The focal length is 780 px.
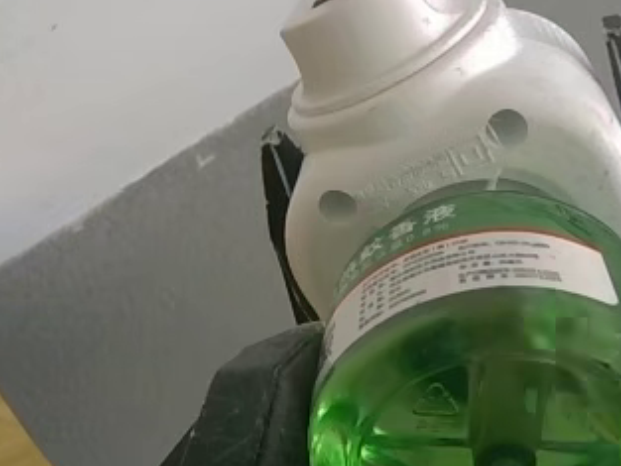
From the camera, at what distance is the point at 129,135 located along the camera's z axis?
599 millimetres

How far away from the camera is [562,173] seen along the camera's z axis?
101 mm

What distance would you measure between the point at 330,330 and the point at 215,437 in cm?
2.1

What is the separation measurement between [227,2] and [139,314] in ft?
1.175

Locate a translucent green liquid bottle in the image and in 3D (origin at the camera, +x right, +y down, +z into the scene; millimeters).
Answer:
(487, 385), at (18, 16, 79)

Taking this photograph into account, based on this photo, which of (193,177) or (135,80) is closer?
(135,80)

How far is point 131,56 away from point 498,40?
0.376m

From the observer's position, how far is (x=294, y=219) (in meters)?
0.113

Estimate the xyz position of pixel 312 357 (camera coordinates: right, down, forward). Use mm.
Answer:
(0, 15, 93)

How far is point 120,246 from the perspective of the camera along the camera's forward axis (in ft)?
2.344

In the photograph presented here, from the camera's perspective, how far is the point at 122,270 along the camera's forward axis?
0.721m

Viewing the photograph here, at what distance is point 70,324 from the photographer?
73.3 centimetres

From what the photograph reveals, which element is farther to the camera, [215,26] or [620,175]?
[215,26]

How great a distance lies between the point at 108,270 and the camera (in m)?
0.721

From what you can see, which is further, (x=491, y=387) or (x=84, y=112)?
(x=84, y=112)

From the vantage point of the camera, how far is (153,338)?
73.6 centimetres

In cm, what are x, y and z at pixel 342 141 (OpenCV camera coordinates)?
(0.4, -1.2, 10.6)
